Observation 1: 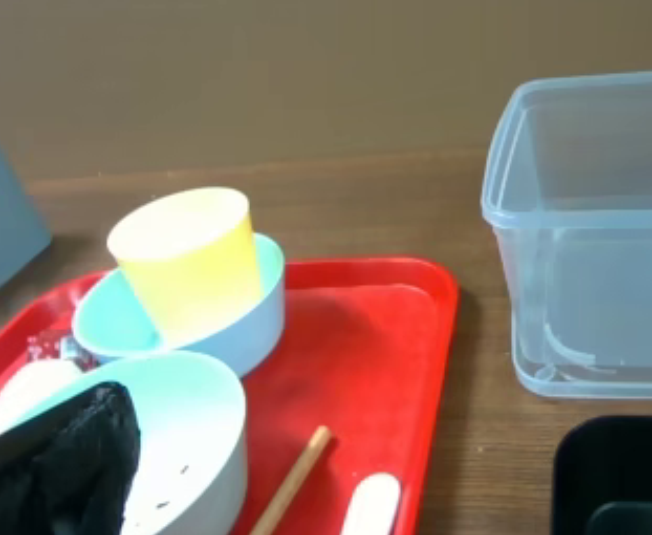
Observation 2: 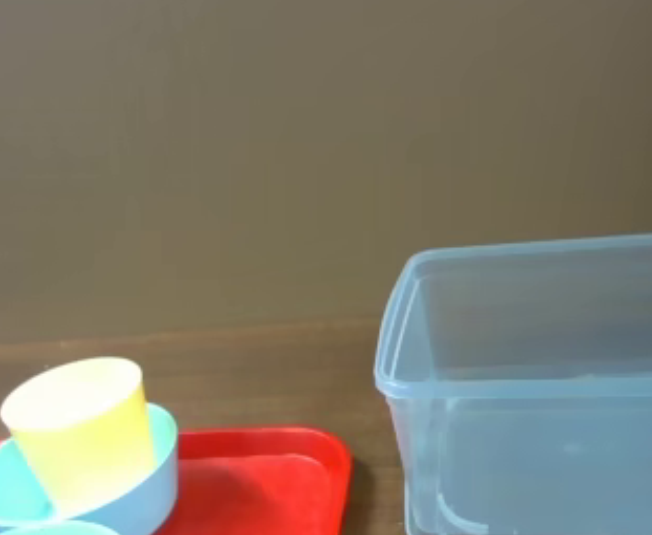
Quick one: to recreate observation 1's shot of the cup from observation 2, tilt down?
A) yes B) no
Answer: A
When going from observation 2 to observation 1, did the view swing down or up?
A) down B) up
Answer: A
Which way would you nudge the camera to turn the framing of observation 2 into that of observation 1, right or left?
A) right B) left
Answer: B
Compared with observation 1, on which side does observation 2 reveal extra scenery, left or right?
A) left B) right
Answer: B
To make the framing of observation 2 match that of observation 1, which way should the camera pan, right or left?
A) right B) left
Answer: B
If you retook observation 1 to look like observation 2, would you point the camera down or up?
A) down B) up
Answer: B
